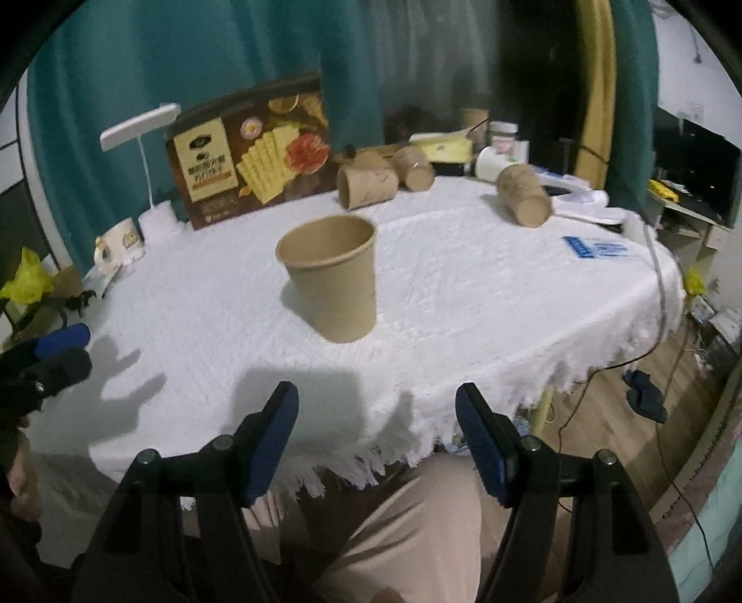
Query: Does the brown paper cup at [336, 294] have a width larger than 30 mm? Answer yes or no.
Result: Yes
Query: Direction check: does moving the white desk lamp to the brown paper cup mean going left or right in the image?
Result: Right
Query: Suppose the white desk lamp doesn't move. Would the brown paper cup have to travel farther from the camera or closer to the camera to reach it?
Result: Farther
